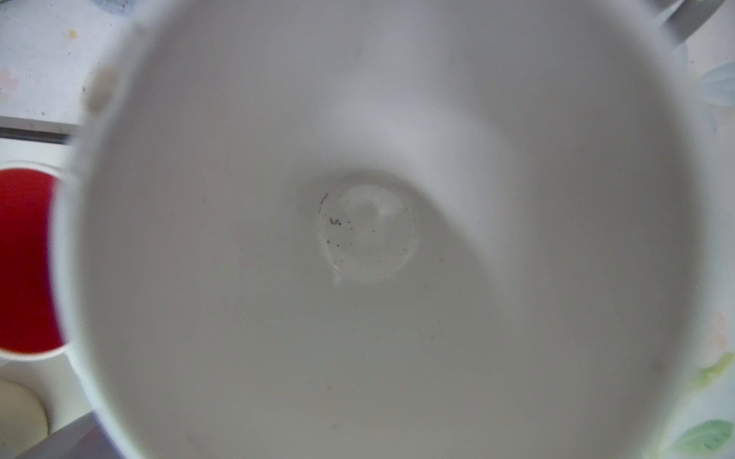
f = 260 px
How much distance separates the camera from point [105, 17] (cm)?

19.4

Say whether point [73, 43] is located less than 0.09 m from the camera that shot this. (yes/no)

no

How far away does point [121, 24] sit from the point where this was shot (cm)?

19.4

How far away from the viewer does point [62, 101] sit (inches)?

7.7

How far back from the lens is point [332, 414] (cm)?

7.9

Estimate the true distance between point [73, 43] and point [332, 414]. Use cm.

30.4

